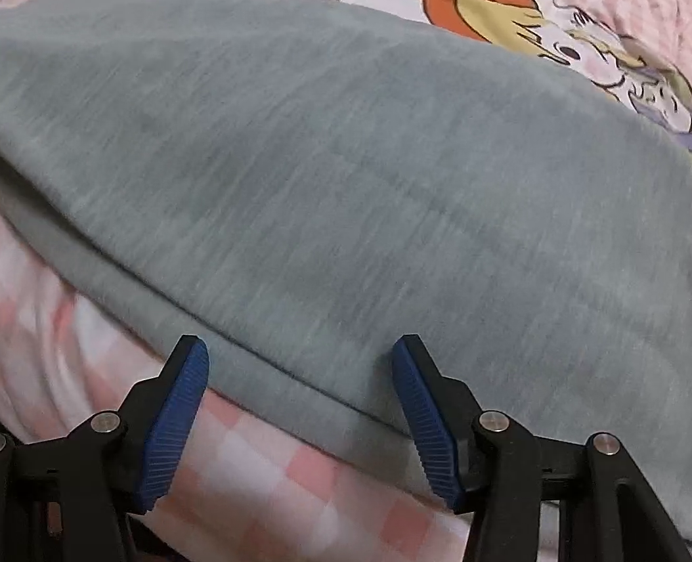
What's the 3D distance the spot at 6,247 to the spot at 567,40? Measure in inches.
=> 14.5
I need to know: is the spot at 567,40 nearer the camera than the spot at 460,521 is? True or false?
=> false
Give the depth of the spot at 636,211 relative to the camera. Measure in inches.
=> 5.6
